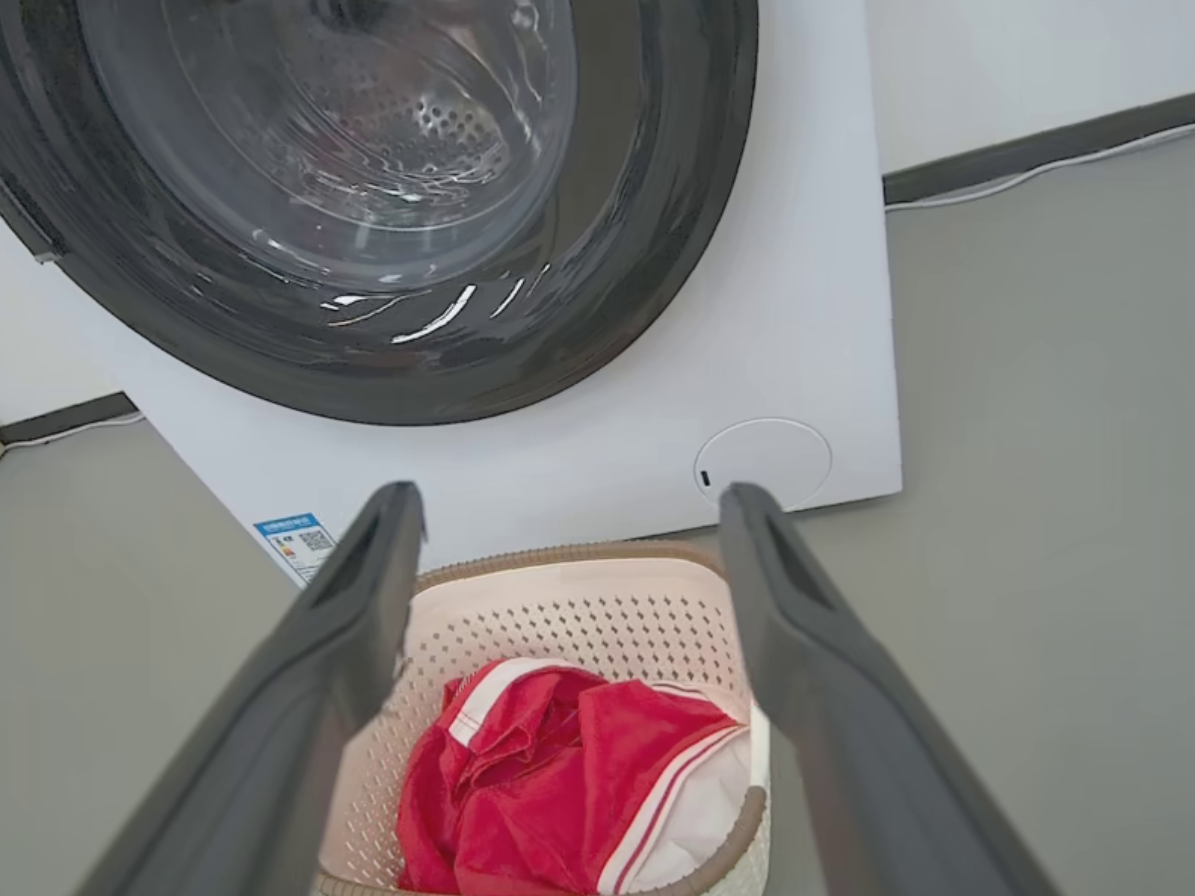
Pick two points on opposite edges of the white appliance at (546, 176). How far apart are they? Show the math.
Actual size ≈ 59.3 cm
Endpoints: (2, 212), (876, 155)
Apparent size = √((876 - 2)² + (212 - 155)²) = 876 px
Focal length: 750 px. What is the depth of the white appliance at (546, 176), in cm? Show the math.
Distance from the camera = focal length · actual size / apparent size = 750 · 59.3 / 876 = 50.8 cm
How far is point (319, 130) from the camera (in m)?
0.532
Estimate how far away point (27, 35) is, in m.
0.463
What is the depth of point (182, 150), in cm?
52.9
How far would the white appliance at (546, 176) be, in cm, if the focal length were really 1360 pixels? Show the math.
Distance from the camera = focal length · actual size / apparent size = 1360 · 59.3 / 876 = 92.1 cm
